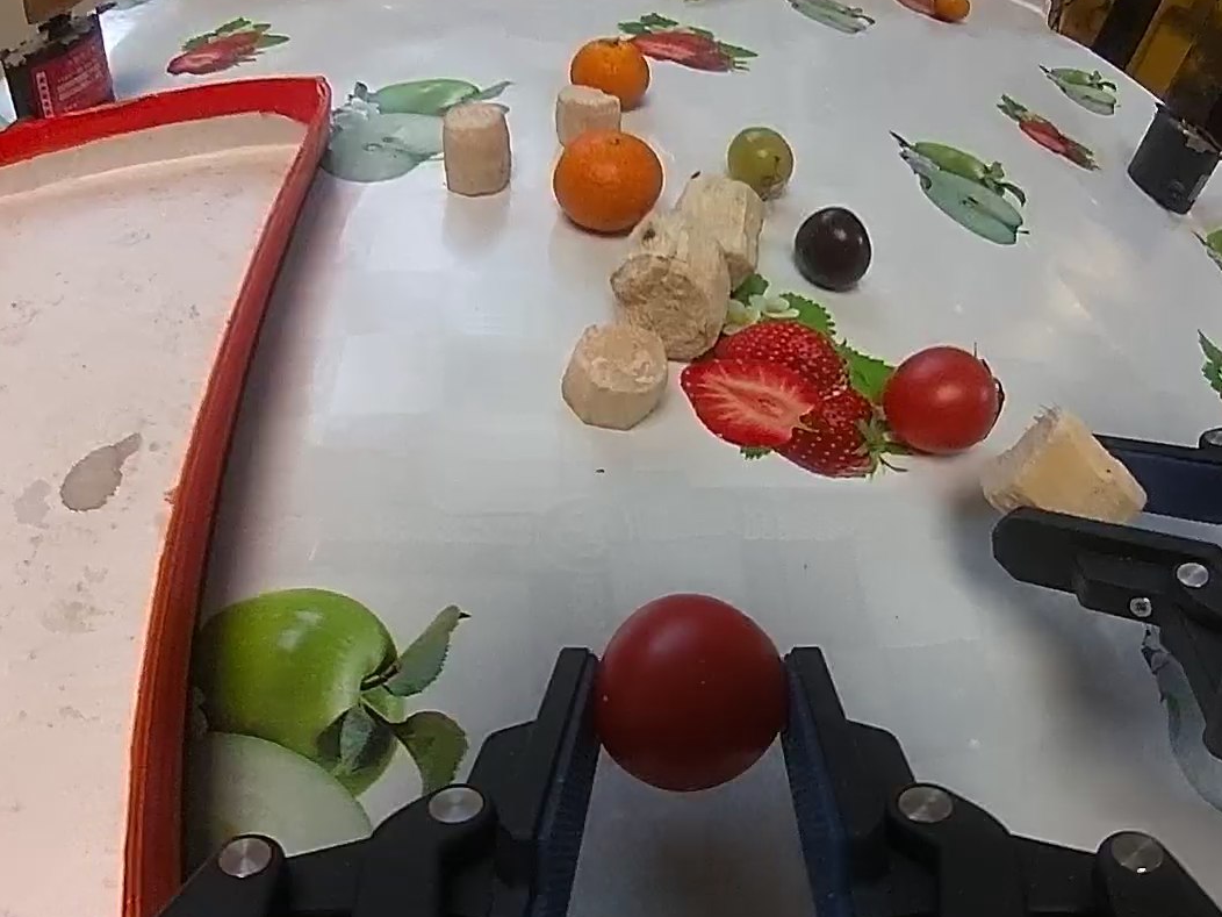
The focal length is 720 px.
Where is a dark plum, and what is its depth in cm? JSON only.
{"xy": [829, 246], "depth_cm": 22.8}
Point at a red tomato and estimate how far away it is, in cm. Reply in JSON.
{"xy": [692, 692], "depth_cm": 10.4}
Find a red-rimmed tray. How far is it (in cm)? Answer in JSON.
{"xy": [260, 246], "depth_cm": 16.2}
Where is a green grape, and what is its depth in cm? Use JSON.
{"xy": [761, 155], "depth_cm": 25.0}
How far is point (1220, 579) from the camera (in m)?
0.11
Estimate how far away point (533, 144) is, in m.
0.26
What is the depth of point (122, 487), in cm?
14.2
